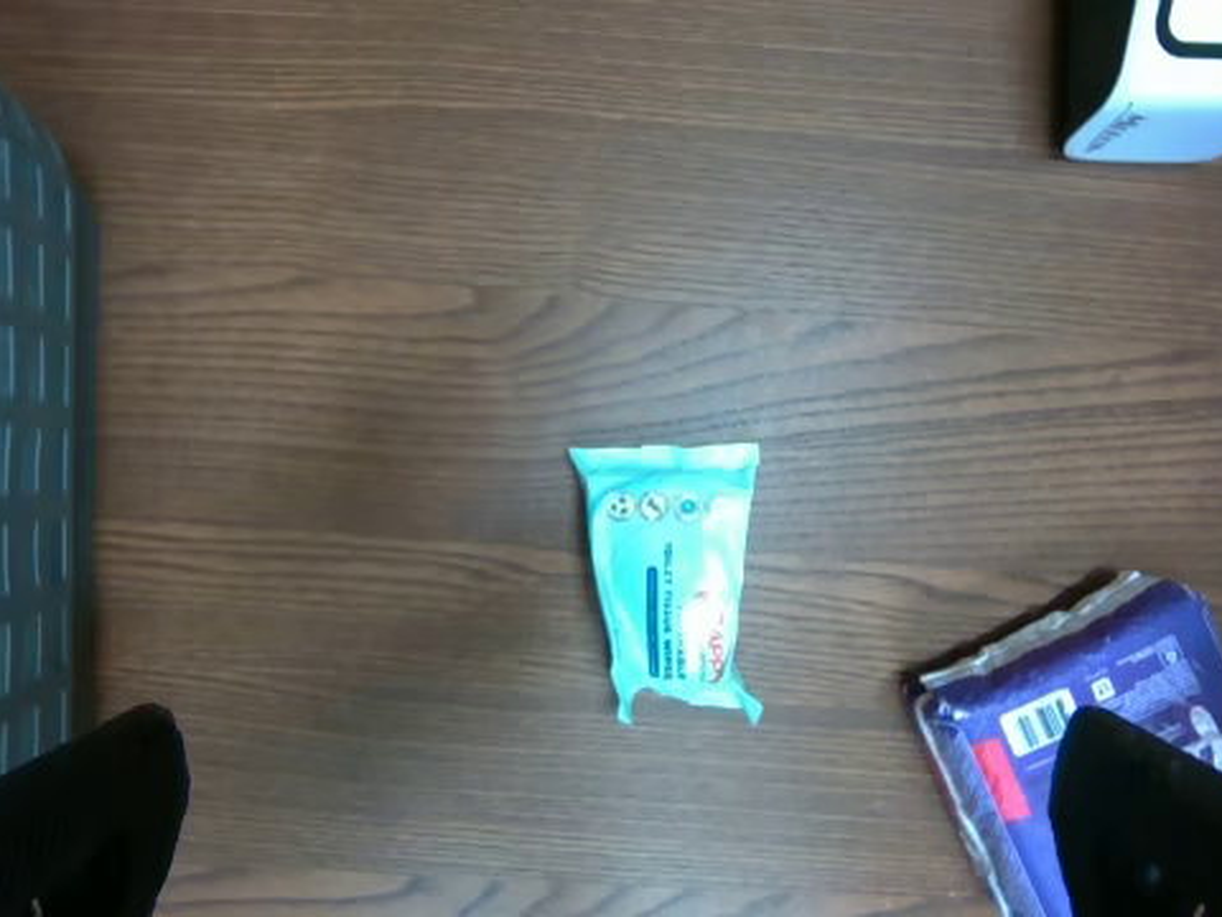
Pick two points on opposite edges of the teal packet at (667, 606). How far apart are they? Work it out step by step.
Physical size ≈ 11.5 cm
Opposite edges: (664, 445), (669, 695)
Size in the image = sqrt((669 - 664)^2 + (695 - 445)^2) = 250 px
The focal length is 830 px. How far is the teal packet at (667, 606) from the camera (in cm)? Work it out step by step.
Depth = focal length * physical size / size in the image = 830 * 11.5 / 250 = 38.2 cm
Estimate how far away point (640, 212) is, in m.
0.405
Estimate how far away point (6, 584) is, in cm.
30.1
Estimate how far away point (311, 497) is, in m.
0.397
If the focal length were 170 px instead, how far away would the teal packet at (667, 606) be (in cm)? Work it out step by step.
Depth = focal length * physical size / size in the image = 170 * 11.5 / 250 = 7.8 cm
